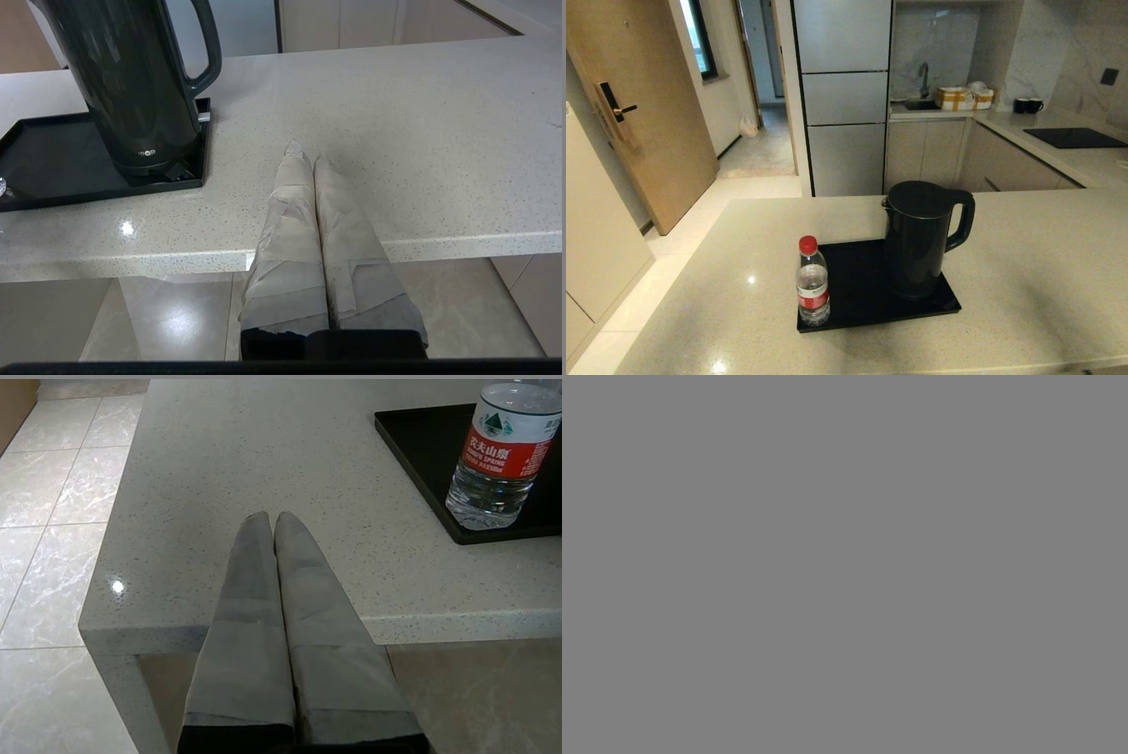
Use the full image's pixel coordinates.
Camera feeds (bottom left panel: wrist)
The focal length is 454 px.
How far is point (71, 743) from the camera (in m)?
1.19
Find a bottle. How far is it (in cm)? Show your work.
Position in the image: (511, 436)
Edges: (480, 392), (559, 426)
Size in the image = sqrt((559 - 480)**2 + (426 - 392)**2) = 86 px
Physical size ~ 6.8 cm
Distance = focal length * physical size / size in the image = 454 * 6.8 / 86 = 35.9 cm
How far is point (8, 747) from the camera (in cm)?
119.4
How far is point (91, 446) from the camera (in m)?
2.40
